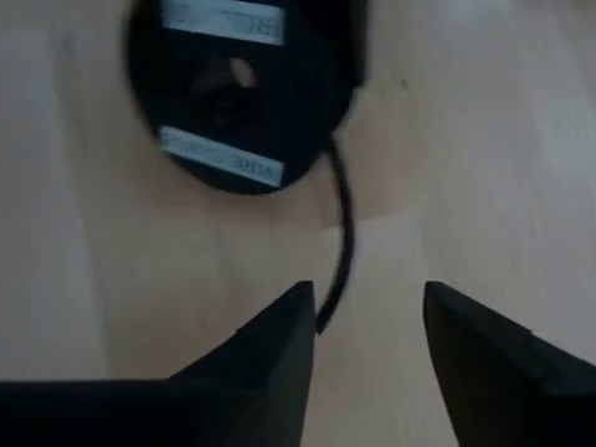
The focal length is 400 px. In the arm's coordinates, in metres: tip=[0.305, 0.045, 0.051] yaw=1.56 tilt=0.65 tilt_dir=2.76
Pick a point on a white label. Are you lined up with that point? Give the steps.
White label: pixel (184, 144)
Spot straight below the gripper: (320, 305)
Gap right in the picture ≈ -0.056 m
Gap up in the picture ≈ 0.051 m
Picture right, in the arm's axes = (cos(yaw), sin(yaw)) = (cos(1.56), sin(1.56)) = (0.011, 1.000)
Picture up, in the arm's axes = (-sin(yaw), cos(yaw)) = (-1.000, 0.011)
Move = gap right × picture right + gap up × picture up = -0.056 × (0.011, 1.000) + 0.051 × (-1.000, 0.011) = (-0.052, -0.055) m
New position = tip + move = (0.305, 0.045) + (-0.052, -0.055) = (0.253, -0.010) m
Distance to move = √((-0.052)² + (-0.055)²) = 0.076 m
Lined up (within 0.02 m)? 0.076 ≥ 0.02, so no
